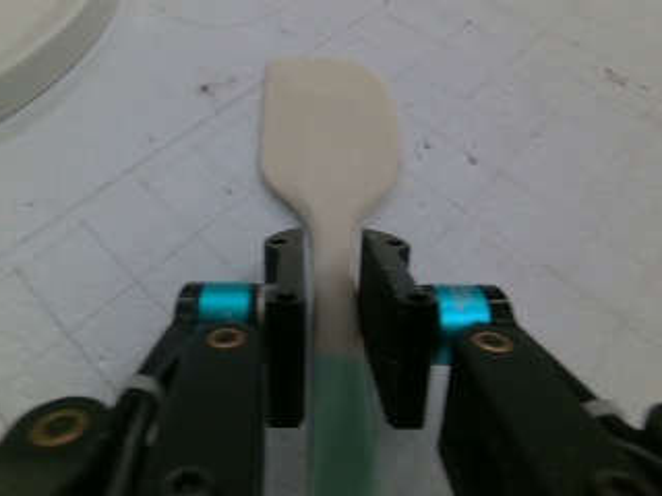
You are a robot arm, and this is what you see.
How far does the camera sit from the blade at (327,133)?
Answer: about 5.5in
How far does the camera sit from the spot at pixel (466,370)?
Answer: about 2.6in
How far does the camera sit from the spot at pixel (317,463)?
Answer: about 3.1in
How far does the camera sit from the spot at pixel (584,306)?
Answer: about 4.6in
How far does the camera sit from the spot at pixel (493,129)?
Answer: about 5.9in
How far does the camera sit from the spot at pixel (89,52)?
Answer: about 5.9in
